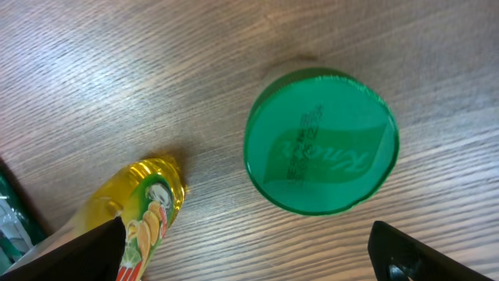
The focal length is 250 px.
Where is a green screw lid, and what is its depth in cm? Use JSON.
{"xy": [321, 137], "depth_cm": 10.7}
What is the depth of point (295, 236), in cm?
23.1
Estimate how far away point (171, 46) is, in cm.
17.9
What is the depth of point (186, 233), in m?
0.242
